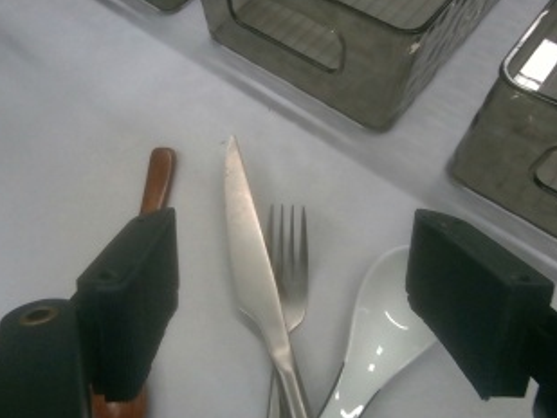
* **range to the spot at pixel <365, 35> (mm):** 186
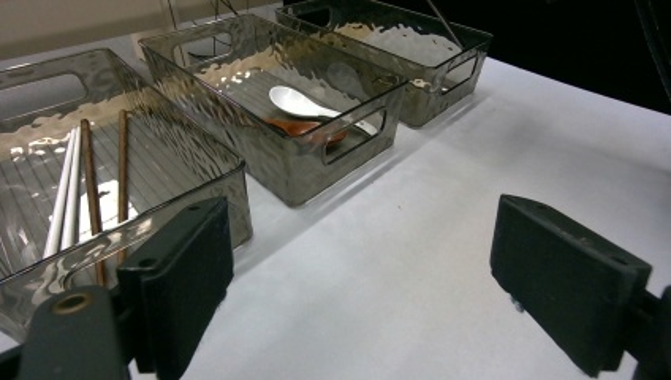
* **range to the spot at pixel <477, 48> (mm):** 415
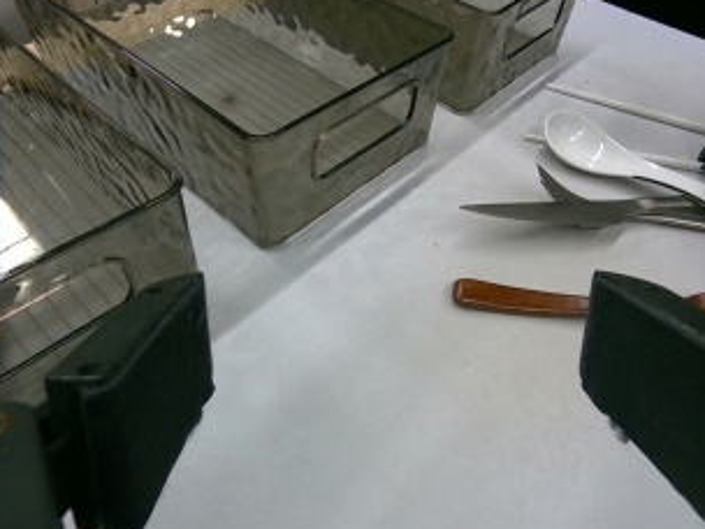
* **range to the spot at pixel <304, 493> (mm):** 203
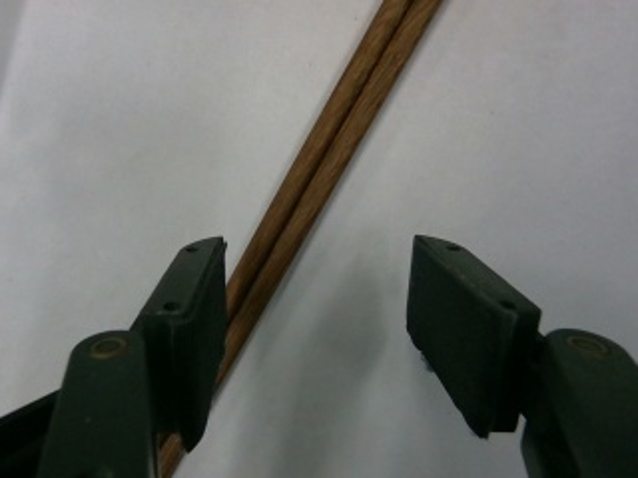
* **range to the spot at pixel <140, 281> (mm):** 126
